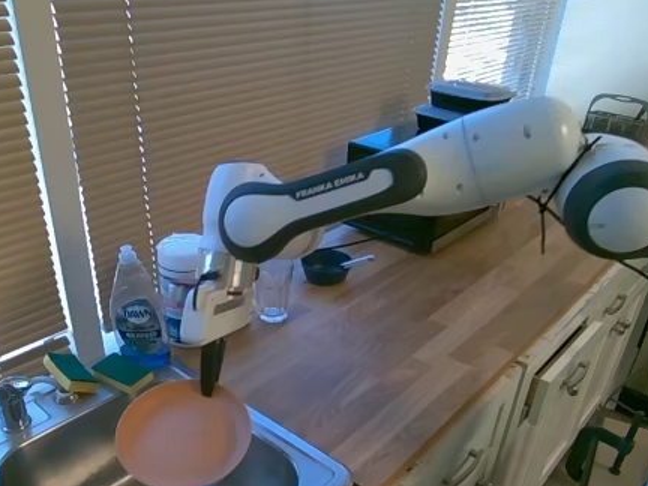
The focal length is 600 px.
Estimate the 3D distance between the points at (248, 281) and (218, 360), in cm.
13.5
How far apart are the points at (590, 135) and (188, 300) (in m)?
0.533
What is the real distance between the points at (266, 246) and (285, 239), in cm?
2.6
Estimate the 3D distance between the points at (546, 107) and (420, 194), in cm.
15.9
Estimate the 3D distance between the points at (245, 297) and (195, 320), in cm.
16.7
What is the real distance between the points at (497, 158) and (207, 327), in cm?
41.8
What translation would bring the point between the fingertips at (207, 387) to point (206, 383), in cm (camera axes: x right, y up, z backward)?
-0.2, 0.8, 0.9
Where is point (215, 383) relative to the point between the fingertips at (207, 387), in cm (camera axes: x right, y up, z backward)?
1.2, 0.8, 0.8
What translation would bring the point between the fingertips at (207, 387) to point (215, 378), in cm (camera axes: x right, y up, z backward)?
1.2, 1.5, 1.2
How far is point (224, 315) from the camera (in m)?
0.893
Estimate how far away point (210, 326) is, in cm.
85.0
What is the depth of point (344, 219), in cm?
72.2
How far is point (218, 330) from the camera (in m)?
0.881
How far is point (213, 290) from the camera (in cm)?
83.7
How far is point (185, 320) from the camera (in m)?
0.834
